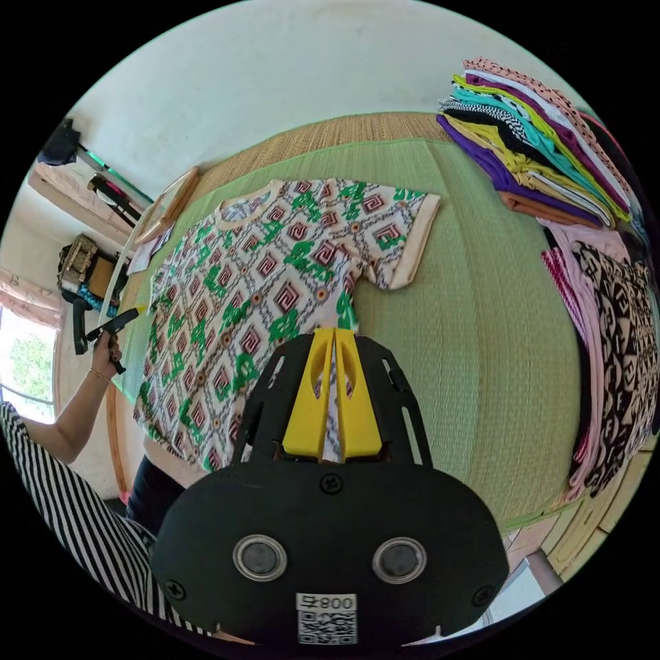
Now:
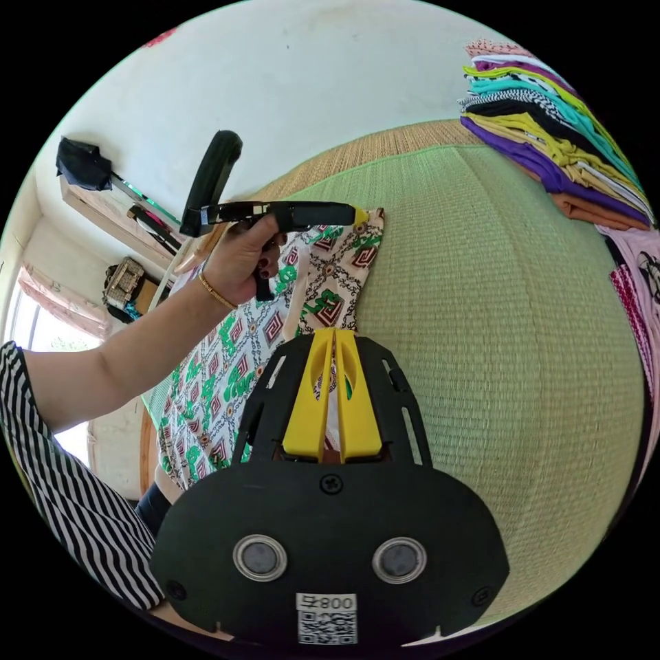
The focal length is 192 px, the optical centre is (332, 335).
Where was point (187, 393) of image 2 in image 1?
[170, 352]
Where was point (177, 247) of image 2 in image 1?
[136, 218]
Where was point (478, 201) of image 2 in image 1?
[432, 188]
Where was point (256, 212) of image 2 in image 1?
moved
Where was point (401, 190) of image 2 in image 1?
[374, 173]
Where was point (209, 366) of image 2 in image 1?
[195, 319]
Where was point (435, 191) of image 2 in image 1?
[400, 177]
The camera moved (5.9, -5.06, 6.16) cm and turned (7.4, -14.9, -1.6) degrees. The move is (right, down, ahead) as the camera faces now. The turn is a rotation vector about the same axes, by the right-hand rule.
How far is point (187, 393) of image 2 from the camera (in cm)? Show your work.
In image 1: (170, 352)
Lens distortion: too large to triangulate
Depth ≈ 33.9 cm
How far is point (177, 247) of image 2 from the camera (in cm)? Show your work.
In image 1: (136, 218)
Lens distortion: too large to triangulate
Depth ≈ 87.8 cm
